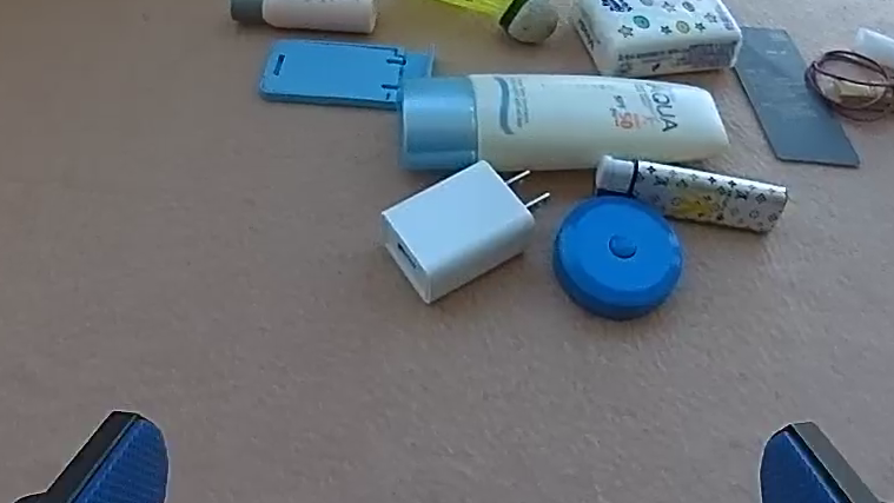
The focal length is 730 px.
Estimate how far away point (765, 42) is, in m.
0.370
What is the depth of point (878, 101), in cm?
34.0
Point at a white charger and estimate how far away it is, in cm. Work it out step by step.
Location: (463, 225)
Opposite edges: (397, 264), (517, 195)
Span in pixels = √((517 - 397)² + (264 - 195)²) = 138 px
Actual span ≈ 5.1 cm
Distance = focal length × actual span / span in pixels = 730 × 5.1 / 138 = 27.0 cm
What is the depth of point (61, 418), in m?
0.226
